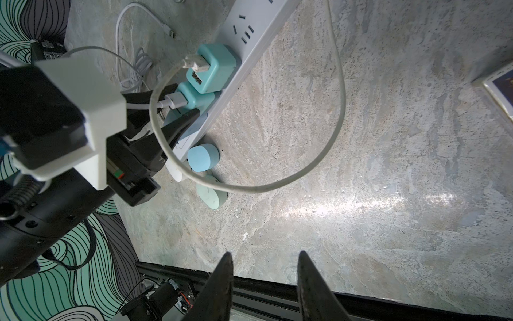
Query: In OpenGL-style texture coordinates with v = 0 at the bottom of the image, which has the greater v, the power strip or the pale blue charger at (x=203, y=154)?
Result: The power strip.
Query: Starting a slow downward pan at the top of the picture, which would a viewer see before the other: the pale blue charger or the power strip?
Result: The power strip.
